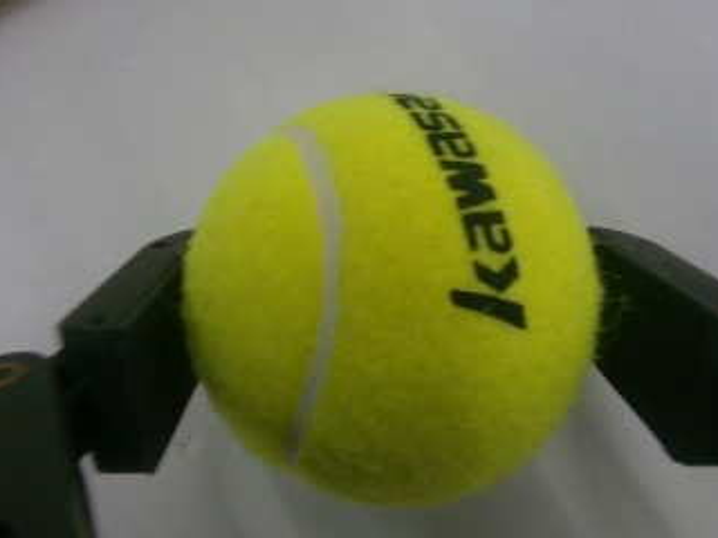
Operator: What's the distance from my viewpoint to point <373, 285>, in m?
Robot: Approximately 0.063 metres.
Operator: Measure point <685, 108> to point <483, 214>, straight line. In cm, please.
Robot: About 10.2 centimetres, straight-line.
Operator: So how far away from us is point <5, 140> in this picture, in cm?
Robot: Somewhere near 13.8 centimetres.
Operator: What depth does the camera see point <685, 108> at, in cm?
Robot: About 13.0 centimetres from the camera.
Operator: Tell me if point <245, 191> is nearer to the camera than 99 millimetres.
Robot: yes
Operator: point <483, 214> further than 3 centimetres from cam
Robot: yes
